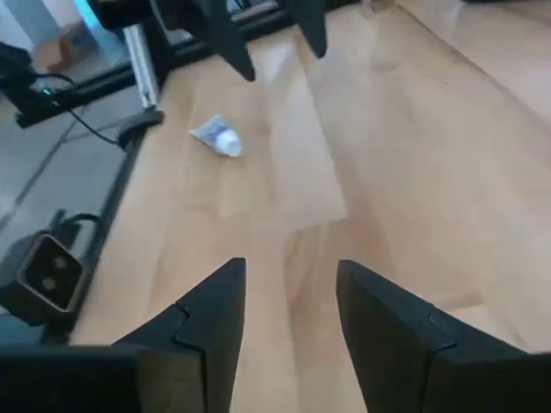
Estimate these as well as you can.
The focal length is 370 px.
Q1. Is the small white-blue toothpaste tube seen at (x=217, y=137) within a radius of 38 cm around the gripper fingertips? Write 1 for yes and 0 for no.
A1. 1

